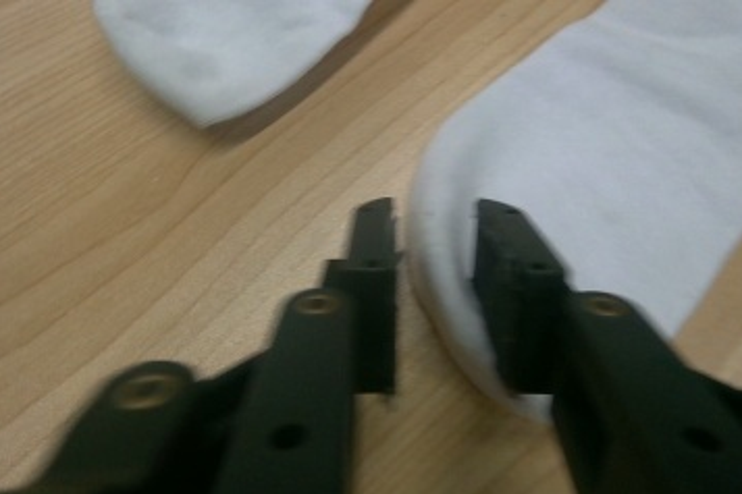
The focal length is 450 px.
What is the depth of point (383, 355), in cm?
8.1
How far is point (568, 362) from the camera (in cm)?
7.4
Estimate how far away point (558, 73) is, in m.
0.143
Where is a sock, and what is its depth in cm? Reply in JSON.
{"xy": [645, 131], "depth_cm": 13.8}
